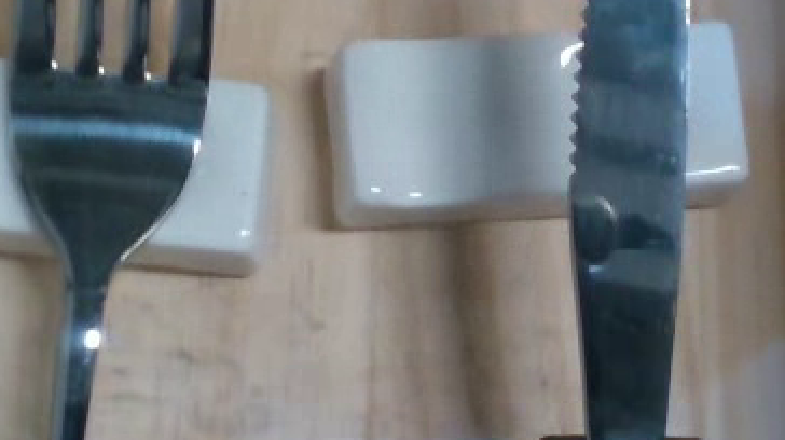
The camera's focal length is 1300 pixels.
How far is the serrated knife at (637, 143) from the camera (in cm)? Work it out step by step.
Real size: about 1.5 cm
Edges: (575, 143), (687, 144)
Apparent size = sqrt((687 - 575)^2 + (144 - 143)^2) = 112 px
Distance = focal length * real size / apparent size = 1300 * 1.5 / 112 = 17.4 cm
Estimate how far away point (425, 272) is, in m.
0.241
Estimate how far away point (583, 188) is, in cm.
17.5
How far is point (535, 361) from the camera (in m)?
0.240
